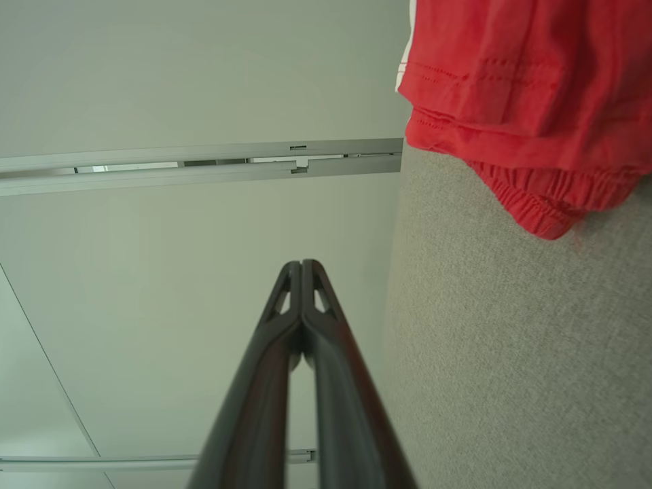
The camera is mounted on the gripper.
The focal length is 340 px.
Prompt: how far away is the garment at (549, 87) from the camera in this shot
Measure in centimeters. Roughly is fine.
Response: Around 11 cm.

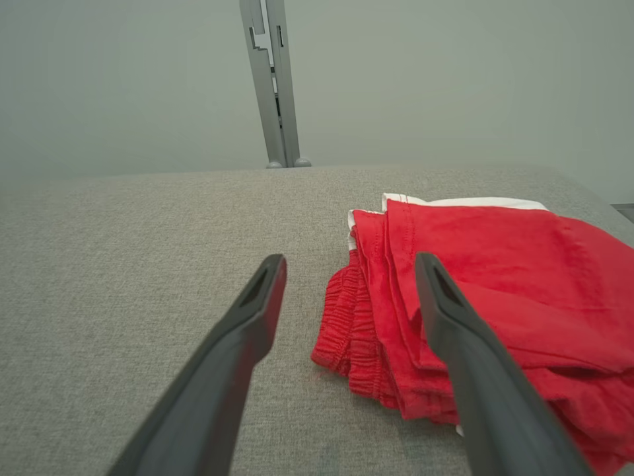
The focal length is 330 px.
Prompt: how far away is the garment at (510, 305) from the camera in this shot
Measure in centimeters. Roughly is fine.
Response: Around 15 cm.

